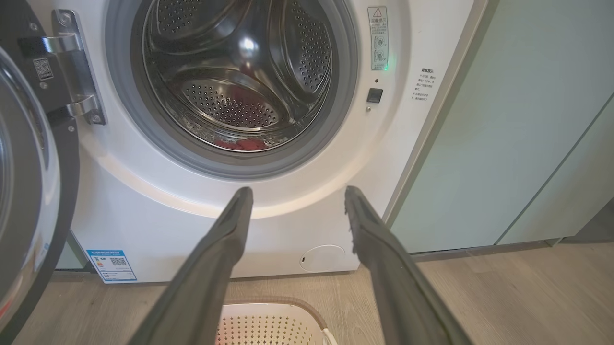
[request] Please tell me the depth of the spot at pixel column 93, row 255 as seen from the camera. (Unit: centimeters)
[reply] 44.7cm
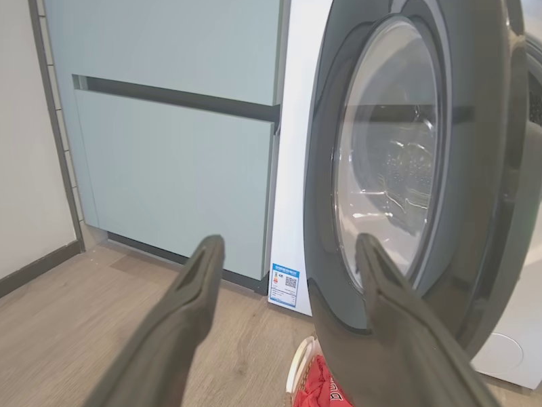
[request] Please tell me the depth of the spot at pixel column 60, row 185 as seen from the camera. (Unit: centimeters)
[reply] 93.1cm
